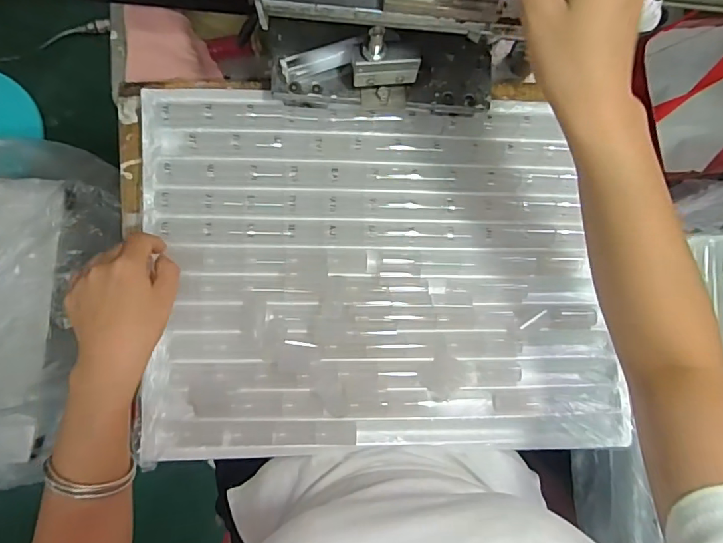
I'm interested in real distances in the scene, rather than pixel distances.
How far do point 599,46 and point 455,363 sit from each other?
0.294 m

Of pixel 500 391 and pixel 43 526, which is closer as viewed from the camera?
pixel 43 526

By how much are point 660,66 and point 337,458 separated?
84.6 centimetres

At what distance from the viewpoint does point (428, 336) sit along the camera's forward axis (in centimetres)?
45.6

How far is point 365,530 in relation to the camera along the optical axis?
0.788 feet

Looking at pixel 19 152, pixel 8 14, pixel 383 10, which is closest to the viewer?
pixel 383 10

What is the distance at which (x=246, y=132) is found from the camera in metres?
0.443

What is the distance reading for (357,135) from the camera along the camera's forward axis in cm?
45.2

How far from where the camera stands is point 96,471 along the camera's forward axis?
340 mm

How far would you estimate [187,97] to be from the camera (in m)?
0.443

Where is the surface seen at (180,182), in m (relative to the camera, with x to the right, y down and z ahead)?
(-0.164, -0.080, 0.437)

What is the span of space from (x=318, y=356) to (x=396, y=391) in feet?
0.267

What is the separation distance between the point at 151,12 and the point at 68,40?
74.8 cm

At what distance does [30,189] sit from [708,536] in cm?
84.5

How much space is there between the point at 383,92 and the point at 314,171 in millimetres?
94

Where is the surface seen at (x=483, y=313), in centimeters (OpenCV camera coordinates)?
(11.9, 4.1, 46.3)

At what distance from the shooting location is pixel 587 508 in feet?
2.185

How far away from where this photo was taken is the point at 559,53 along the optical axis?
25.5 centimetres

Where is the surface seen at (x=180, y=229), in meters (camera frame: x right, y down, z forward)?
(-0.164, -0.038, 0.437)

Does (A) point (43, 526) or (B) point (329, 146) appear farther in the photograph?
(B) point (329, 146)

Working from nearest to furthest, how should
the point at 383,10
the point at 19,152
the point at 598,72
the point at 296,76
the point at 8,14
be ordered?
the point at 598,72 < the point at 383,10 < the point at 296,76 < the point at 19,152 < the point at 8,14

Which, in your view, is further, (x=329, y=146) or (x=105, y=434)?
(x=329, y=146)

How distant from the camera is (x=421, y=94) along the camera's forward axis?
43.8 centimetres
